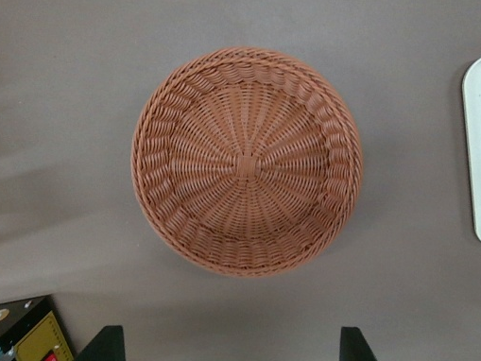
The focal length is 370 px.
Tell me how far the end effector's fingertips are from the round reddish-brown basket at (248, 157). Use a full sentence.
Answer:
The distance separating the round reddish-brown basket at (248, 157) from the fingertips is 35.7 cm.
